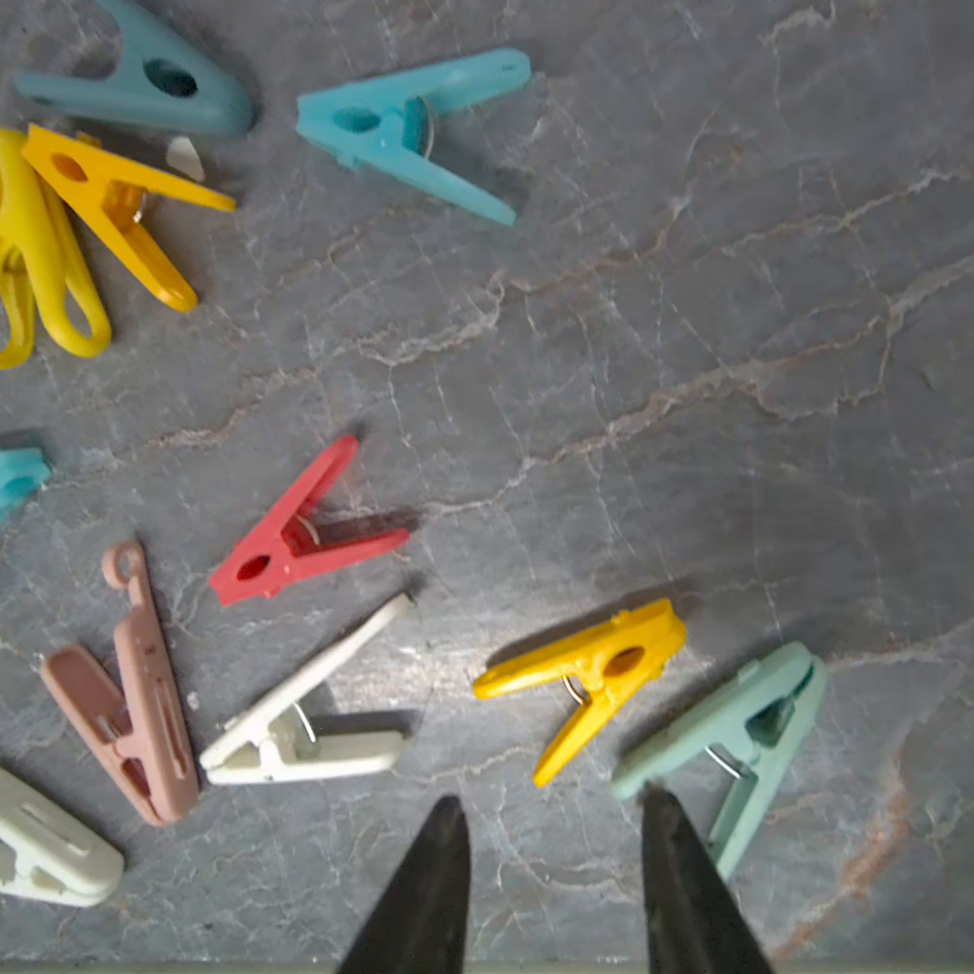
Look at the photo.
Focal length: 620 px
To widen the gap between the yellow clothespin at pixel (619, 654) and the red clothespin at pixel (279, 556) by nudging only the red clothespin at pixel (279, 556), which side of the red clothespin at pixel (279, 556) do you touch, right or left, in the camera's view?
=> right
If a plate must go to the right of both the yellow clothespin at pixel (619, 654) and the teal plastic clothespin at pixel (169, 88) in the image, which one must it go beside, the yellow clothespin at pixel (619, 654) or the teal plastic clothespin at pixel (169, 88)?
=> the yellow clothespin
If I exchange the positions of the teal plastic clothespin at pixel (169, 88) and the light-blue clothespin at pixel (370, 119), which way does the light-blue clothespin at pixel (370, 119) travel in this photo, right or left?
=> left
